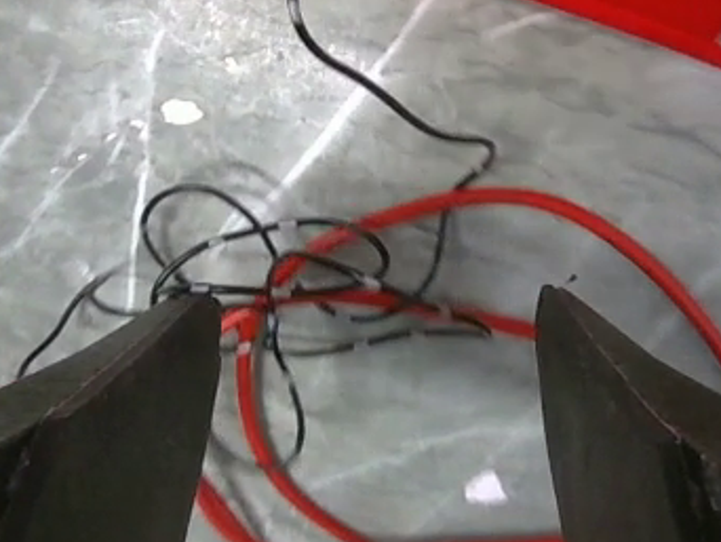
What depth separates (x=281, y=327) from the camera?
0.607 feet

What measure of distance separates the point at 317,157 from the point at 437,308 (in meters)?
0.040

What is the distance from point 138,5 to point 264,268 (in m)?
0.059

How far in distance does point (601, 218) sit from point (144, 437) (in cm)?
9.4

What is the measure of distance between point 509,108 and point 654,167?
0.096 ft

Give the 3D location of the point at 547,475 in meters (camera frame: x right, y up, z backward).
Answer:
(0.041, -0.045, -0.185)

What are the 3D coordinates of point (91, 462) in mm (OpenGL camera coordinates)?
(-29, -21, -93)

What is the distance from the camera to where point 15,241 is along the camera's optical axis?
0.192m

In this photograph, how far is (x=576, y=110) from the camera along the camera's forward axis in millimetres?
150

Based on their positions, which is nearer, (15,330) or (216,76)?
(216,76)

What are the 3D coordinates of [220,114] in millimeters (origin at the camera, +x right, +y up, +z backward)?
(-28, 32, -167)

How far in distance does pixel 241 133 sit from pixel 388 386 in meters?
0.063

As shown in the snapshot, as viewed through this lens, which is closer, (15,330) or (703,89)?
(703,89)

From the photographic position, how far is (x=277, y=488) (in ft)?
0.665

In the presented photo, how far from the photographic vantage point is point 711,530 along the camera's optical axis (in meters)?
0.062

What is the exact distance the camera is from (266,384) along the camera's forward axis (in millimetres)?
192

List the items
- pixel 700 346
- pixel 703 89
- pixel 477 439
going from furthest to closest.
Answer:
pixel 477 439 > pixel 700 346 > pixel 703 89

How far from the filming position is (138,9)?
0.162 meters

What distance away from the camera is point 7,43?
0.171m

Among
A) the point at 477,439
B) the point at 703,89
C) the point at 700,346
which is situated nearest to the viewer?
the point at 703,89

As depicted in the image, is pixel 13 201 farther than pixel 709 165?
Yes

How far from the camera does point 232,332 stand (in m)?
0.188
